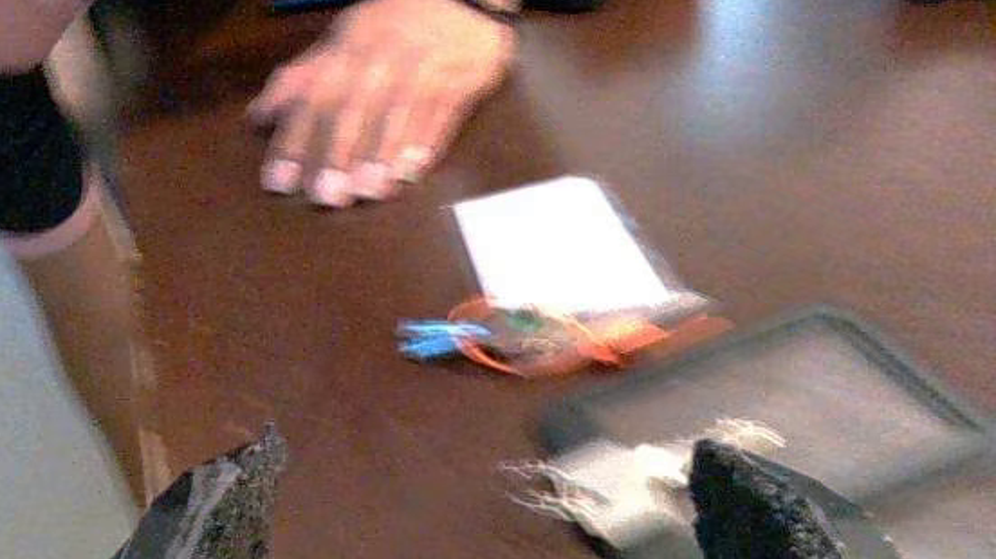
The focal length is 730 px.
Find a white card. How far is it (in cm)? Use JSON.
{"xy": [553, 246], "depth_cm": 29.8}
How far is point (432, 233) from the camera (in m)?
0.324
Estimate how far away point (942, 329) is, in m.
0.222
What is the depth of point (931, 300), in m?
0.234
